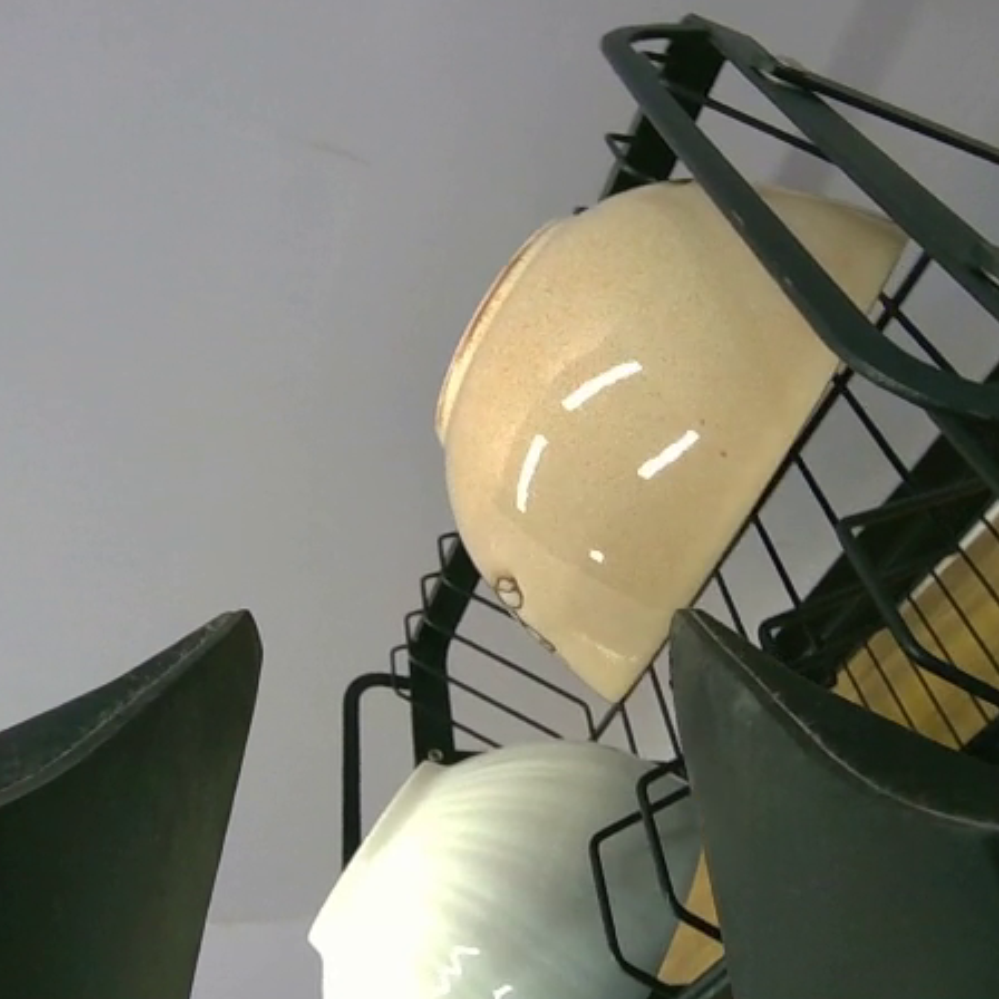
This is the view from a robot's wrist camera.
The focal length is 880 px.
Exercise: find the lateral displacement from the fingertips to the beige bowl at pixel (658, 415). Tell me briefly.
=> Just about 33 millimeters to the right.
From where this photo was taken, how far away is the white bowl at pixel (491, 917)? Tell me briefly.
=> 182 millimeters or so.
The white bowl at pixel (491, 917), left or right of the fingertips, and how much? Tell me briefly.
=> 5 millimeters to the right, more or less.
